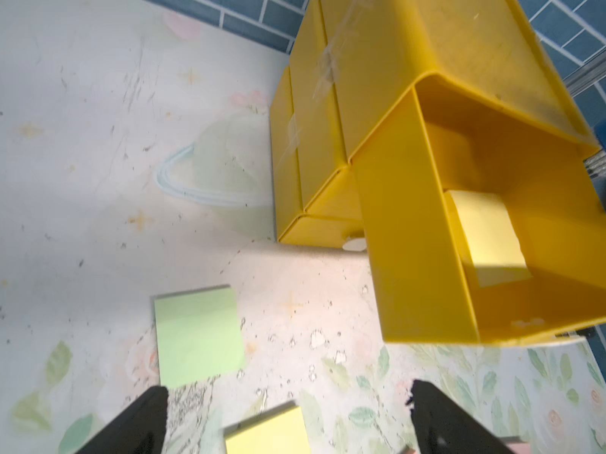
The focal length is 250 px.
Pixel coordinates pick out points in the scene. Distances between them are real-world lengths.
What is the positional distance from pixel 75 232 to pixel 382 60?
29.2 centimetres

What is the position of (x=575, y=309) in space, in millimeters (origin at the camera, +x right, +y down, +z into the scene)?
(204, 58, 199)

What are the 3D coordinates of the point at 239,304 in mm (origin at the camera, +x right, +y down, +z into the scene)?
(-70, 81, 272)

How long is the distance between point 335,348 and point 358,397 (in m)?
0.06

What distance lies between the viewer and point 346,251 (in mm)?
362

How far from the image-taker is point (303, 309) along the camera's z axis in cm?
30.1

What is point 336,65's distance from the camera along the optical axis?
0.746 ft

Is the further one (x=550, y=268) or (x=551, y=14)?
(x=551, y=14)

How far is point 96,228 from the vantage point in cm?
24.0

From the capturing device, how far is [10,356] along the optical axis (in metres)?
0.18

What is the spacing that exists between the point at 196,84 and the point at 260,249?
0.24 m

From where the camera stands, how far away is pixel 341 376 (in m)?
0.29

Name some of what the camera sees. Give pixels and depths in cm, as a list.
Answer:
- green note (198, 334): 24.1 cm

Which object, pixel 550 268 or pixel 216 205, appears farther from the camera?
pixel 216 205

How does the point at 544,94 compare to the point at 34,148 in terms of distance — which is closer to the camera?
the point at 544,94

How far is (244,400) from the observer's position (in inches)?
9.37

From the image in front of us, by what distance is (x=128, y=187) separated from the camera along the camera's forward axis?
26.9 centimetres

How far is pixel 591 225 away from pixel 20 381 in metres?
0.45
